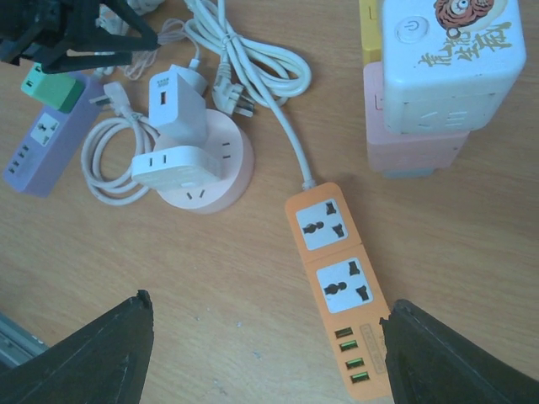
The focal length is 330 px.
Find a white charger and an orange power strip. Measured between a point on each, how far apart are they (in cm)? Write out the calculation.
White charger: pixel (453, 58), depth ≈ 14.3 cm
Orange power strip: pixel (349, 296), depth ≈ 24.5 cm
Gap in the image plane ≈ 13.5 cm
Depth gap = 24.5 − 14.3 = 10.2 cm
Distance = √(gap in the image plane² + depth gap²) = √(13.5² + 10.2²) = 16.9 cm
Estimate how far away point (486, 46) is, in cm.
14.0
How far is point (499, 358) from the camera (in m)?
0.234
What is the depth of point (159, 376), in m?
0.311
